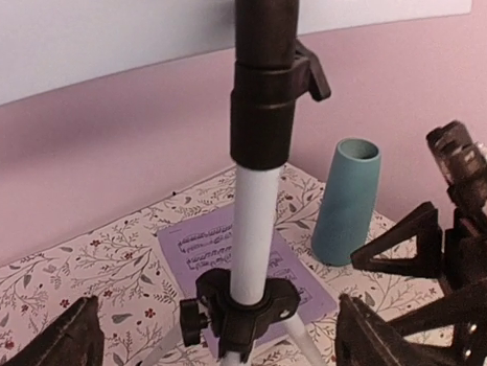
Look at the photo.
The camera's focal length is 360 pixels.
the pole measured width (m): 0.018
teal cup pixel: <346, 199>
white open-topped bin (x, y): not found
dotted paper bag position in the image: no dotted paper bag in this image
